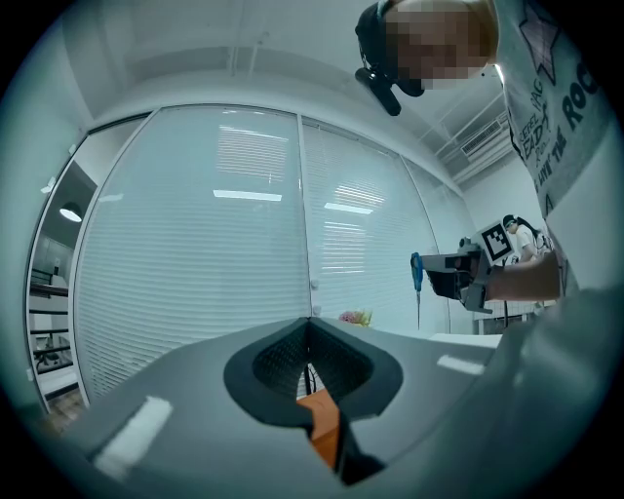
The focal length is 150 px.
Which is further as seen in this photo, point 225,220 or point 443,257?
point 225,220

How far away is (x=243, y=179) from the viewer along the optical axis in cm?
60.8

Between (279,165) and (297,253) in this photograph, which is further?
(279,165)

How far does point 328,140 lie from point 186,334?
1.340m

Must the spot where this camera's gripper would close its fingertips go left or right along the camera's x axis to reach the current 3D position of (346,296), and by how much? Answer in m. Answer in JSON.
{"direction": "right", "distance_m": 0.142}

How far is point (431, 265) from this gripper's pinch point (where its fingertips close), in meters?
0.237

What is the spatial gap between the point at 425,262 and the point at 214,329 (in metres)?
0.624

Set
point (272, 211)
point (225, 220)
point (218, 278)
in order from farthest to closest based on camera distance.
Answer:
point (272, 211) → point (225, 220) → point (218, 278)

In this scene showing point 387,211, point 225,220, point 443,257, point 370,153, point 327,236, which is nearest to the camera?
point 443,257

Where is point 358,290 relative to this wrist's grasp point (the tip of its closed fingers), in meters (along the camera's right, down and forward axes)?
(0.203, 0.141, 0.529)

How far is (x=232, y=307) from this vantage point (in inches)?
17.91

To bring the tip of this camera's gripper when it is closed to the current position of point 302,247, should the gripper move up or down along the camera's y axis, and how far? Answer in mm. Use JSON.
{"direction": "up", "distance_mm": 59}

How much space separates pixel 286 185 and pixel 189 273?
0.558m

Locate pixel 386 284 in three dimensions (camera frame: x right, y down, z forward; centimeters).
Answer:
(38.8, 18.7, 70.7)

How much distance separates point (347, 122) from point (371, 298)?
153.4 cm

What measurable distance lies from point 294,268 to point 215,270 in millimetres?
296

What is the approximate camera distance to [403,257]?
0.811 meters

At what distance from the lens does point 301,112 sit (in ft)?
3.056

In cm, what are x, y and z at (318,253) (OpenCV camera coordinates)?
(2.7, 2.4, 62.7)

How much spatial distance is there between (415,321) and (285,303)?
76.7cm

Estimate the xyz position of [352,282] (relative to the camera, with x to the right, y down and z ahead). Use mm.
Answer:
(183, 153, 642)

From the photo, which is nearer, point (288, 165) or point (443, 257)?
point (443, 257)

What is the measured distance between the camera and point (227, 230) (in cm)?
52.5

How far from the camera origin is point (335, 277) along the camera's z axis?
62.1cm

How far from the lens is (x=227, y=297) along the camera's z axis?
459mm

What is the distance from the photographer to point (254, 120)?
757 millimetres

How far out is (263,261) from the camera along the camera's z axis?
541 mm
